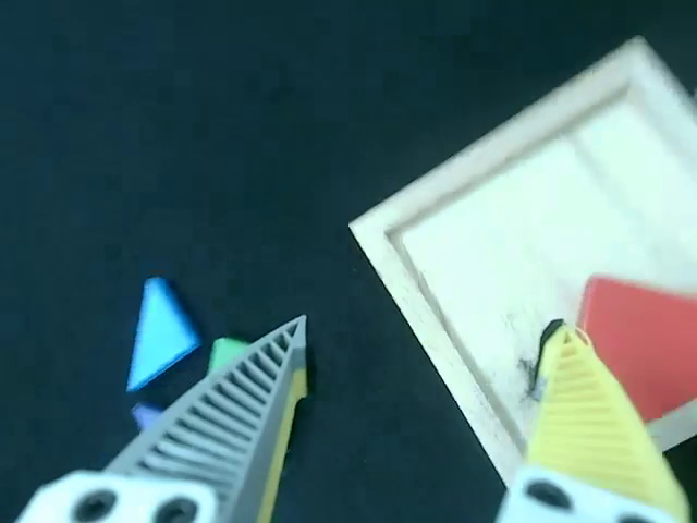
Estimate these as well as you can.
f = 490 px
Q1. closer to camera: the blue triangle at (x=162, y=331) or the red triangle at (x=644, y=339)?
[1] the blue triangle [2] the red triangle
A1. 2

